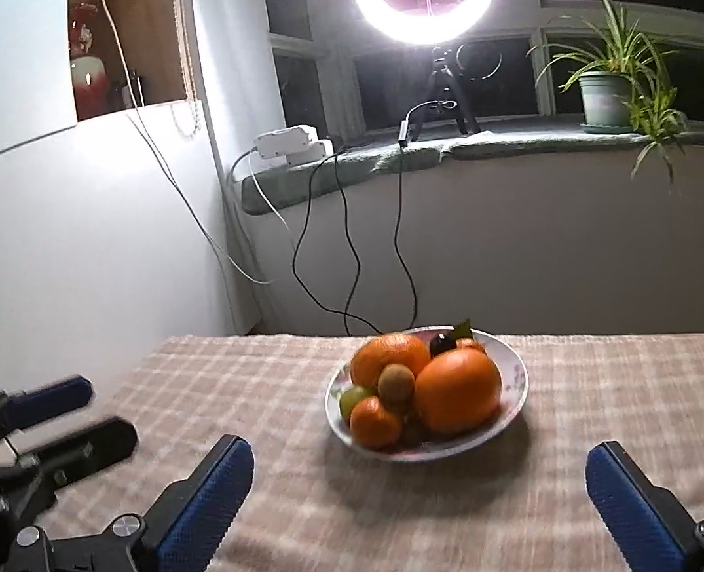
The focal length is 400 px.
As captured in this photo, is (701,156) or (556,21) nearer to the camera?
(701,156)

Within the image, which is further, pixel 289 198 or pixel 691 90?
pixel 691 90

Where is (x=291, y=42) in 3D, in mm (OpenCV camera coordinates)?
(-213, -744, 1070)

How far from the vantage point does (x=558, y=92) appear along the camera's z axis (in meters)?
1.116

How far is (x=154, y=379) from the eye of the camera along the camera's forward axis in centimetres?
52.7

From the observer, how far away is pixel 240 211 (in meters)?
0.832

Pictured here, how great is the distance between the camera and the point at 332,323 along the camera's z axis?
2.815 ft

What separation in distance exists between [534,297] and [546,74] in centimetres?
90.6

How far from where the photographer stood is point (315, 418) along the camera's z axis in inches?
14.95

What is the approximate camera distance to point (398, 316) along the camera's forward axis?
797 mm

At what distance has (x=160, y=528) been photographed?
0.068 meters

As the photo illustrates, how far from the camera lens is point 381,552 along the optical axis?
0.746 feet

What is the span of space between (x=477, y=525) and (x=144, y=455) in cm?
35.1

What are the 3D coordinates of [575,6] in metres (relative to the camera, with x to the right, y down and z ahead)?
(0.673, -0.958, 0.941)

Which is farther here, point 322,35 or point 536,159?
point 322,35

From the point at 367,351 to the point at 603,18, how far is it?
1359 millimetres

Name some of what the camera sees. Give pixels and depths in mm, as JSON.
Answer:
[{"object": "flowered white plate", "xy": [513, 372], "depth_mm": 328}, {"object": "potted plant", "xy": [608, 90], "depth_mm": 526}, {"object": "leaf", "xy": [463, 329], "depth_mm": 377}, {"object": "small mandarin", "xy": [375, 422], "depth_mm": 277}, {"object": "kiwi", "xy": [396, 383], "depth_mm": 296}, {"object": "green grape", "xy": [353, 398], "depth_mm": 318}]

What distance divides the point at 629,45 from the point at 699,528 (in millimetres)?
772
